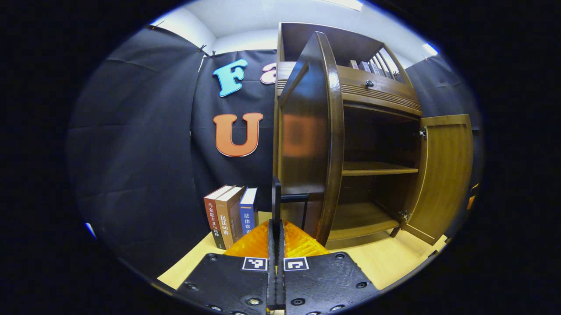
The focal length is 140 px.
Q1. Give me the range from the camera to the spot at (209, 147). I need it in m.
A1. 0.744 m

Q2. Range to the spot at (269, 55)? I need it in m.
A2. 0.712 m

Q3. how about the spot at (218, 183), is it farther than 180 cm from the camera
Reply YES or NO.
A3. NO

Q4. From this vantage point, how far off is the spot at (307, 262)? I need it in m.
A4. 0.060 m

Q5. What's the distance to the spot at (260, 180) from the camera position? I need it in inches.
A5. 30.8 in

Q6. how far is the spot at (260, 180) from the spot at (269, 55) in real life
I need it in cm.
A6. 96.3 cm

